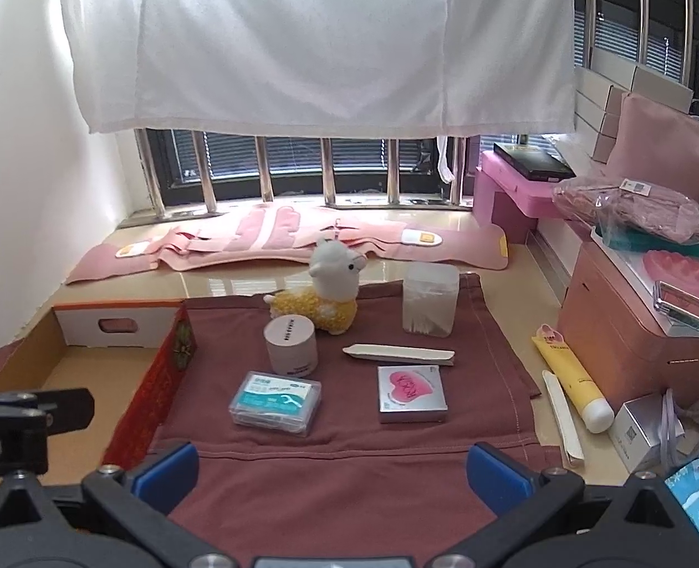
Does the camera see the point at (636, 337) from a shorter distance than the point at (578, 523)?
Nope
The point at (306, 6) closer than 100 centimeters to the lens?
Yep
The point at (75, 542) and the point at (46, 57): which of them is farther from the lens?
The point at (46, 57)
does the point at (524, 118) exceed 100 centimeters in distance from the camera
Nope
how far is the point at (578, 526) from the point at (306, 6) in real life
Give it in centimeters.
75.6 centimeters
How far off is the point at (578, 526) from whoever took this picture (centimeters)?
6.9 centimeters
